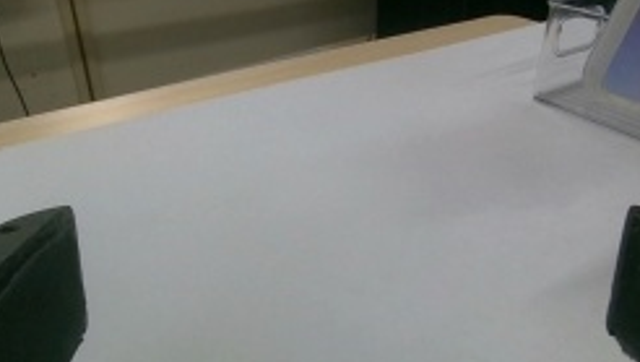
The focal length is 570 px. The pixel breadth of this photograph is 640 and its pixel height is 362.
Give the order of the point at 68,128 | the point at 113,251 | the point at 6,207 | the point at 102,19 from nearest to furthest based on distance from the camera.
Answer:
the point at 113,251 < the point at 6,207 < the point at 68,128 < the point at 102,19

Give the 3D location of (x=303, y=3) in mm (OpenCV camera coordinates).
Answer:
(-55, -549, 1766)

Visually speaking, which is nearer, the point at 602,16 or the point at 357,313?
the point at 357,313

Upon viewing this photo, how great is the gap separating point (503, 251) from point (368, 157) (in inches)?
4.39

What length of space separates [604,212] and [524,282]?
3.27 inches

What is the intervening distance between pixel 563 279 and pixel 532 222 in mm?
45

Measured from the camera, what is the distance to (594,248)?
28.1 centimetres

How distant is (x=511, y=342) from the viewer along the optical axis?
0.751 ft

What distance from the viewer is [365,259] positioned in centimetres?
27.2

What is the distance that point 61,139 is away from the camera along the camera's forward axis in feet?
1.231

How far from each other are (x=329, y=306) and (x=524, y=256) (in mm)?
101

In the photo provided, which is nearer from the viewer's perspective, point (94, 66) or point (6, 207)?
point (6, 207)

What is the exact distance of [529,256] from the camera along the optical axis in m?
0.277

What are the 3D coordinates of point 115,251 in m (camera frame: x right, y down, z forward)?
(-0.102, 0.035, 0.275)

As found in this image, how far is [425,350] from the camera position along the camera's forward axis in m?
0.224

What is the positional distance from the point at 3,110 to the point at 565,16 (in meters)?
1.343

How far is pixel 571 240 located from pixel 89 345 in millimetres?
230

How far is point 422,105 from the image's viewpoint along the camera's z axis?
428 mm

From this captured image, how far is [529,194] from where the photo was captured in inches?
12.75

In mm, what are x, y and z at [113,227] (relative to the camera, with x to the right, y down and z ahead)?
(-109, 25, 292)

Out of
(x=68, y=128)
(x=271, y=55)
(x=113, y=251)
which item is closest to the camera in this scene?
(x=113, y=251)

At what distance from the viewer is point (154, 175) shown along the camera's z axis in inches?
13.24
